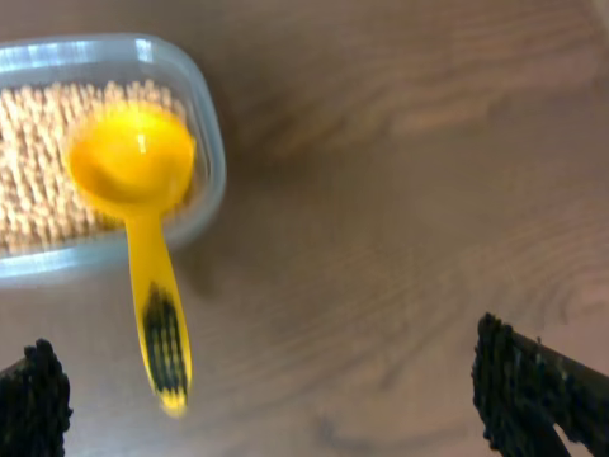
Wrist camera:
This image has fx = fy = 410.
<question>Looking at the image, is the yellow scoop located at (x=131, y=151) situated on the gripper's left or right? Tell me briefly.</question>
<answer>From what I can see, left.</answer>
<question>Looking at the image, is the bowl located at (x=123, y=57) situated on the gripper's left or right? Tell me briefly.</question>
<answer>From what I can see, left.</answer>
<question>How far does the camera sit from the bowl located at (x=123, y=57) in cm? Tell me briefly.</question>
<answer>Close to 23.5 cm.</answer>
